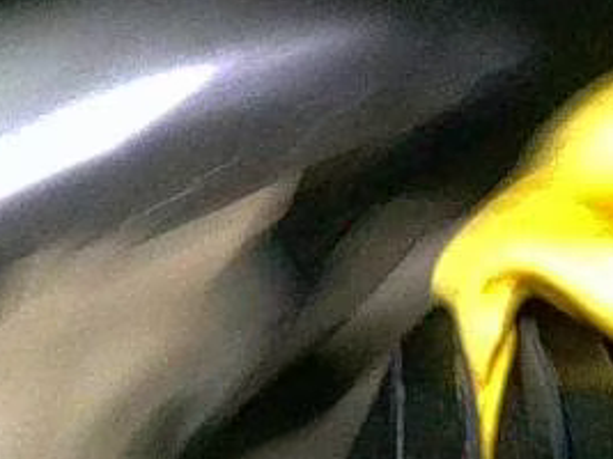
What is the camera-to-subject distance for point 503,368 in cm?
9.1

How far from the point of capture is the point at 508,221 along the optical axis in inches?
3.97

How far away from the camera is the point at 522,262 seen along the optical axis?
3.79 inches

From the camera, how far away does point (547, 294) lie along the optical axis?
95 mm

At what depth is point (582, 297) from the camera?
0.09 meters

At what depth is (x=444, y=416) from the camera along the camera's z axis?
0.08 metres

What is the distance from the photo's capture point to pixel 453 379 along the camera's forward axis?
0.09 metres

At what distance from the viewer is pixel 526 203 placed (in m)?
0.10

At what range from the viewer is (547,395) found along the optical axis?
0.08 meters

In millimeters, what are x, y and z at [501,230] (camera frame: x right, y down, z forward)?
(21, 0, 100)
